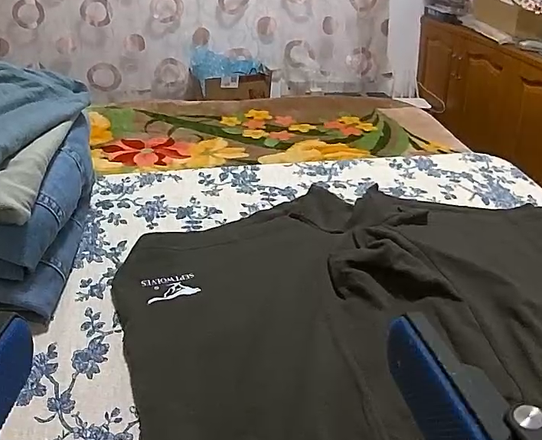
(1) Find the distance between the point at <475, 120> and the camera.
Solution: About 182.9 cm.
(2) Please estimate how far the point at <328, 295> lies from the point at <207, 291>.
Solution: About 8.8 cm.
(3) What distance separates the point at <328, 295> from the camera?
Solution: About 33.4 cm.
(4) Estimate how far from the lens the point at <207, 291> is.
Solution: About 33.9 cm.
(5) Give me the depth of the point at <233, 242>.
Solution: About 38.8 cm.
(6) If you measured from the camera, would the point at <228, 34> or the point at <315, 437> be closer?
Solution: The point at <315, 437>.
